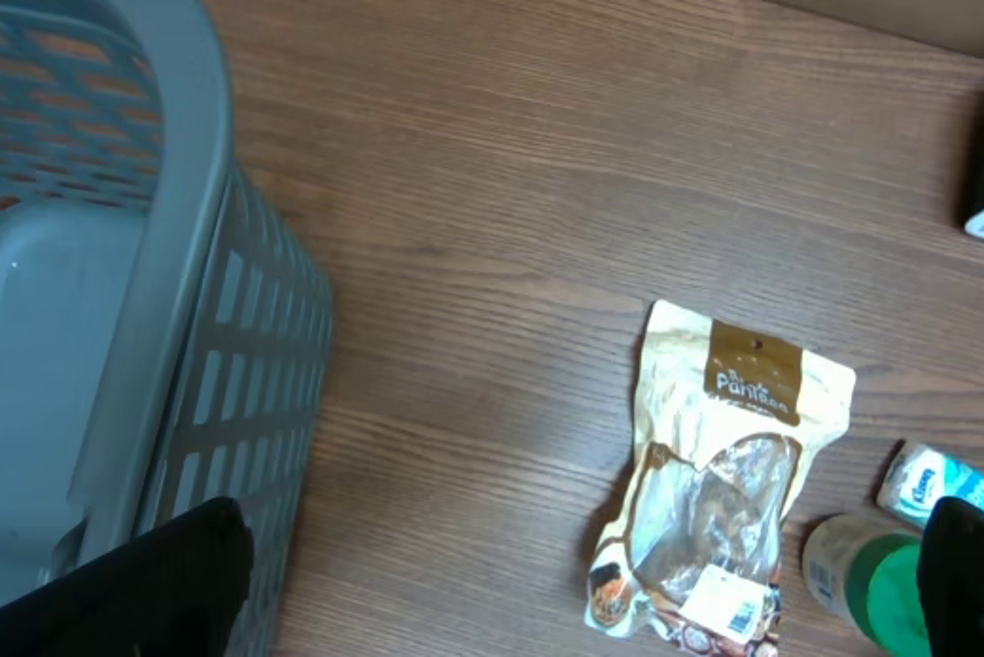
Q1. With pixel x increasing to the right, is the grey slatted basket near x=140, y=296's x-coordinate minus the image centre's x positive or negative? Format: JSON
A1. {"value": "negative"}

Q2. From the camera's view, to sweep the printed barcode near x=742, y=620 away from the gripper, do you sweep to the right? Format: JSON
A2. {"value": "yes"}

